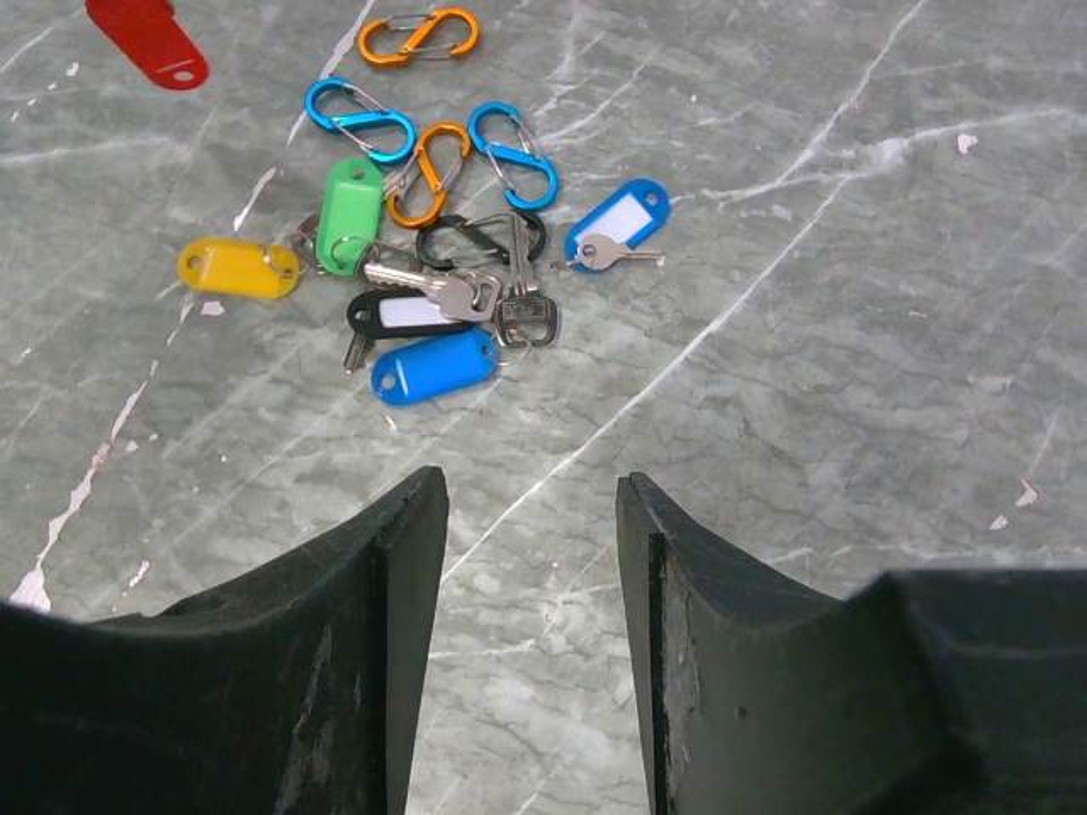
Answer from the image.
A horizontal line sweeps down the photo from the top edge. Which of the thin red key tag at (x=157, y=51) or the green key at (x=352, y=191) does it touch first? the thin red key tag
Which edge should a side-to-side scan start from, left or right, if the green key at (x=352, y=191) is meant to come ahead of the thin red key tag at (x=157, y=51)? right
If I drag the thin red key tag at (x=157, y=51) straight toward the green key at (x=352, y=191), which way does it move in the image, left or right? right
When handing tools across in bottom-to-top image order, which of the thin red key tag at (x=157, y=51) or the green key at (x=352, y=191) passes over last? the thin red key tag
